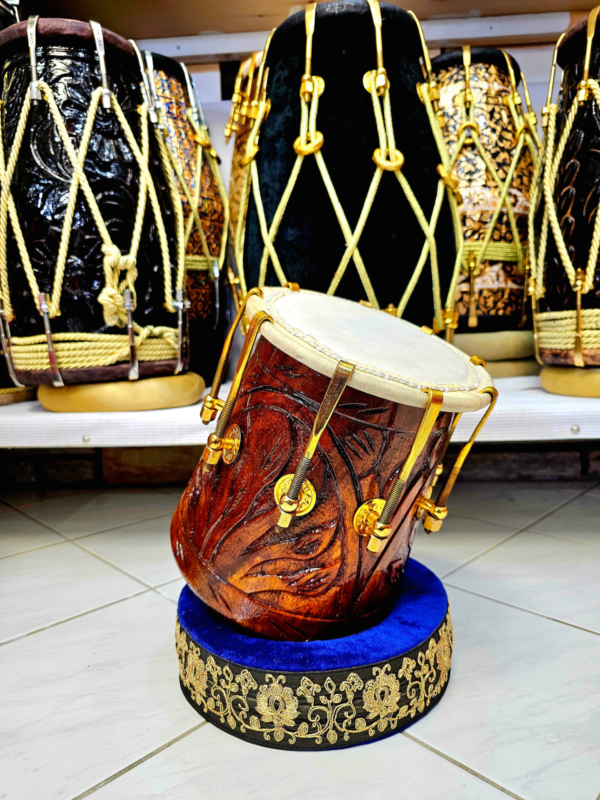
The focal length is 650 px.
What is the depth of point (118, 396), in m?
0.846
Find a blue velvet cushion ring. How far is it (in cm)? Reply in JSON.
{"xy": [320, 672], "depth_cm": 50.5}
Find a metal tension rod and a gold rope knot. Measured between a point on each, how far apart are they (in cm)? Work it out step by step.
Metal tension rod: pixel (298, 481), depth ~ 49.1 cm
Gold rope knot: pixel (113, 285), depth ~ 80.5 cm
Gap in the image plane ~ 30.6 cm
Depth gap = 80.5 - 49.1 = 31.4 cm
Total distance = sqrt(gap in the image plane**2 + depth gap**2) = sqrt(30.6**2 + 31.4**2) = 43.8 cm
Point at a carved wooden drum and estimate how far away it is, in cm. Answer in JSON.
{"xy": [322, 466], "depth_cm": 50.4}
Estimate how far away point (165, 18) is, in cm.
111.7
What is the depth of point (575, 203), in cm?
82.8
